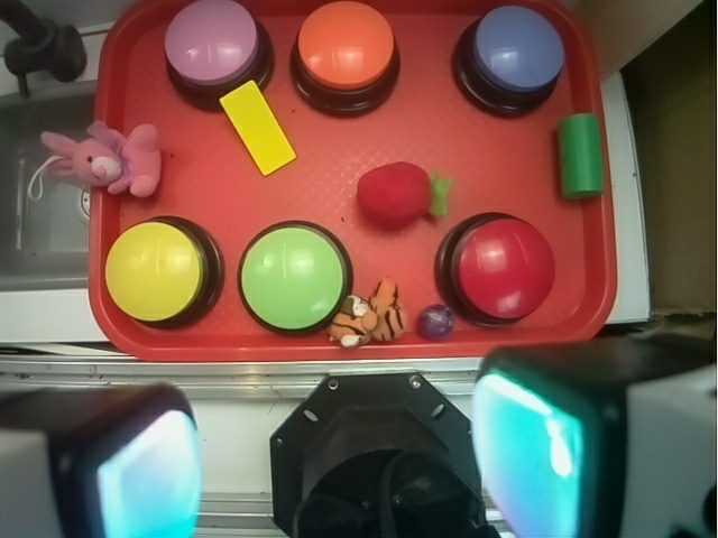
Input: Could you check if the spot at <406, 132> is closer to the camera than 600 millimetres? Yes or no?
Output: Yes.
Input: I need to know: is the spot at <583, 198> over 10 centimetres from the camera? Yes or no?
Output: Yes.
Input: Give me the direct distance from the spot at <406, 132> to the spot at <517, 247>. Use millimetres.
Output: Around 124 millimetres.
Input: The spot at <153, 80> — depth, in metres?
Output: Around 0.293 metres.
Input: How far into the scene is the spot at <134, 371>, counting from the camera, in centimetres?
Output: Around 27.9 centimetres.
